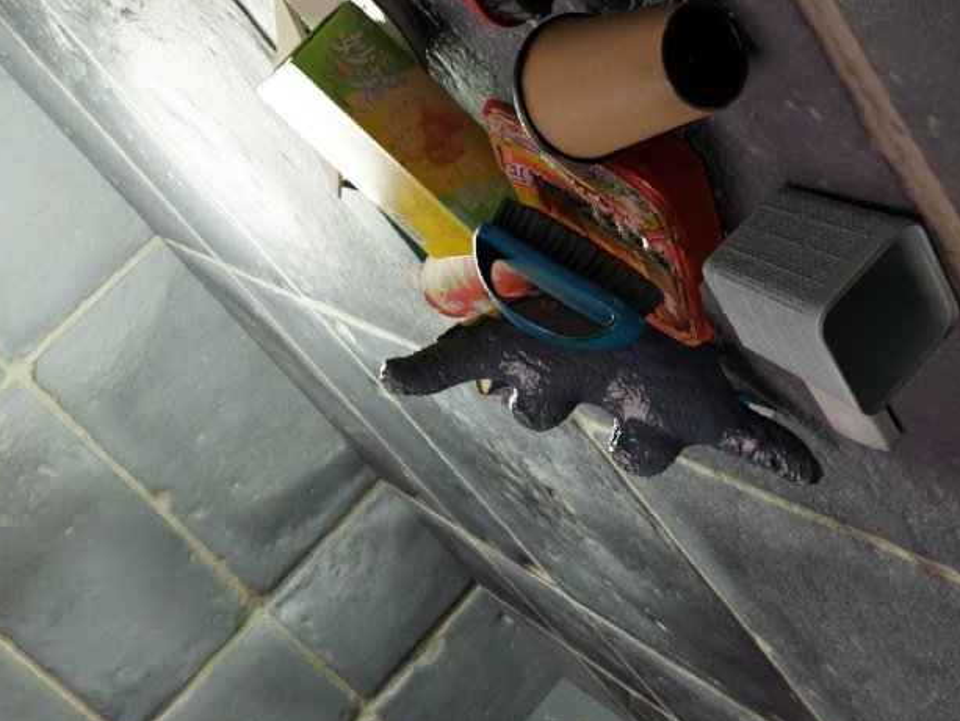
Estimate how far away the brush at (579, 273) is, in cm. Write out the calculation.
Opposite edges: (474, 236), (643, 337)
Physical size parallel to the image plane ≈ 13.0 cm
Size in pixels = √((643 - 474)² + (337 - 236)²) = 197 px
Focal length ≈ 1440 px
Depth = focal length · physical size / size in pixels = 1440 · 13.0 / 197 = 95.0 cm
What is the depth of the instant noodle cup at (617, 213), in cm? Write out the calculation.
Opposite edges: (482, 115), (713, 334)
Physical size parallel to the image plane ≈ 21.7 cm
Size in pixels = √((713 - 482)² + (334 - 115)²) = 318 px
Depth = focal length · physical size / size in pixels = 1440 · 21.7 / 318 = 98.3 cm
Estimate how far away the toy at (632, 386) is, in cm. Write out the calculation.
Opposite edges: (389, 392), (773, 420)
Physical size parallel to the image plane ≈ 30.5 cm
Size in pixels = √((773 - 389)² + (420 - 392)²) = 385 px
Depth = focal length · physical size / size in pixels = 1440 · 30.5 / 385 = 114.1 cm
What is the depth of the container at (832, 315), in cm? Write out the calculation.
Opposite edges: (746, 218), (930, 356)
Physical size parallel to the image plane ≈ 13.5 cm
Size in pixels = √((930 - 746)² + (356 - 218)²) = 230 px
Depth = focal length · physical size / size in pixels = 1440 · 13.5 / 230 = 84.5 cm
